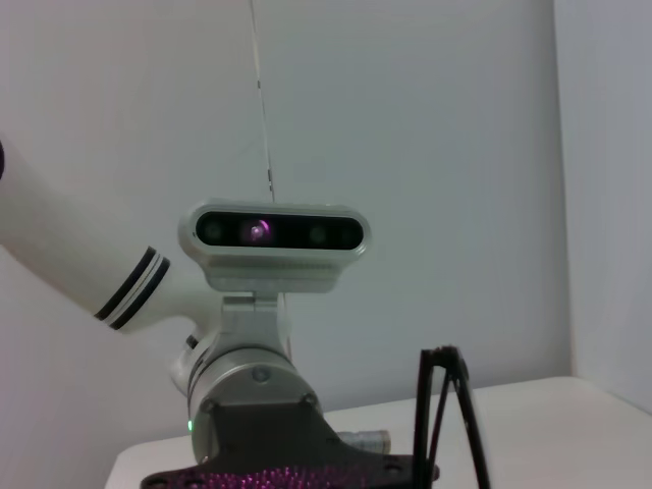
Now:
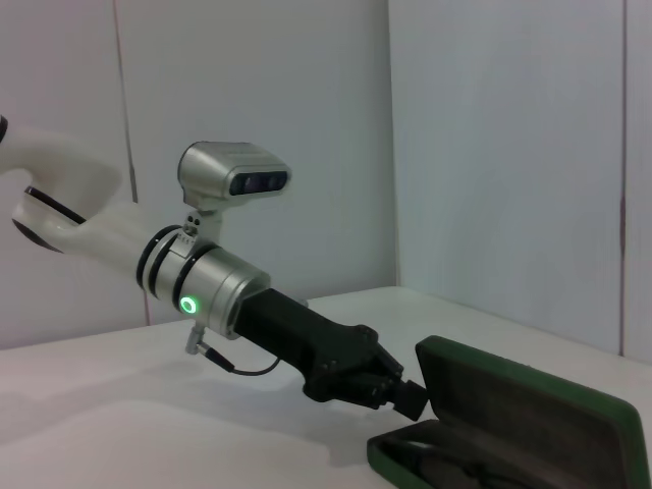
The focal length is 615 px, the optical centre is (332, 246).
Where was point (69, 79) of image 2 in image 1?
[230, 177]
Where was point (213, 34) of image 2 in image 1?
[369, 116]
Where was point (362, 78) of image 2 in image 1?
[537, 144]
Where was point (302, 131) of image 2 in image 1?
[466, 207]
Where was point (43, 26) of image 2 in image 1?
[205, 129]
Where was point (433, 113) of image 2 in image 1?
[624, 189]
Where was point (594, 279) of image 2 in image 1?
out of view
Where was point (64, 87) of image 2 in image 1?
[225, 184]
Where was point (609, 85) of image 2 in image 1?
out of view
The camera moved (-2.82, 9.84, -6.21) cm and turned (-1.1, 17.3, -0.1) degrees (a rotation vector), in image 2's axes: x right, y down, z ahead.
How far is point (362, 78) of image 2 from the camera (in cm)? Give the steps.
Match in image 1: (537, 144)
Lens distortion: small
Corrected for the turn = (537, 144) rotated by (1.1, -17.3, 0.1) degrees = (345, 137)
Parallax in y = 137 - 78 = 59 px
Pixels from centre = 137 - 246 = -109 px
Depth = (focal length × move down - pixels from centre × move ahead) / parallax = (615 × 9.84 - (-109) × (-6.21)) / 59 = (6051.6 - 676.89) / 59 = 5374.71 / 59 = 91.1 cm
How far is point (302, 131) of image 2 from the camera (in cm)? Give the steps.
Match in image 1: (466, 207)
Lens distortion: small
Corrected for the turn = (466, 207) rotated by (1.1, -17.3, 0.1) degrees = (278, 196)
Parallax in y = 196 - 131 = 65 px
Pixels from centre = 196 - 246 = -50 px
Depth = (focal length × move down - pixels from centre × move ahead) / parallax = (615 × 9.84 - (-50) × (-6.21)) / 65 = (6051.6 - 310.5) / 65 = 5741.1 / 65 = 88.3 cm
